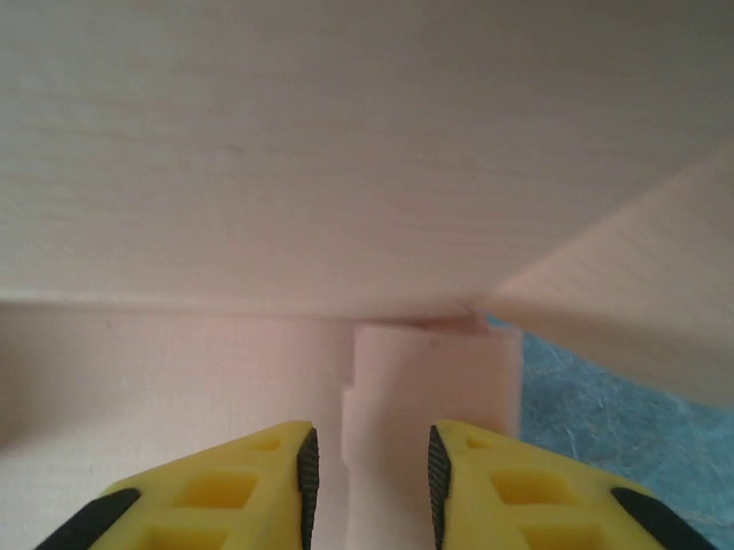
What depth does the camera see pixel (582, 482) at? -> Around 6.4 cm
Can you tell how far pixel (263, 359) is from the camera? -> Around 9.0 cm
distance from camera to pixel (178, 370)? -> Around 8.9 cm
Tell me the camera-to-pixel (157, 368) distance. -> Around 8.9 cm
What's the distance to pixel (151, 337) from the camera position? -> Around 8.8 cm
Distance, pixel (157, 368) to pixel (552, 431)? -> Around 17.2 cm
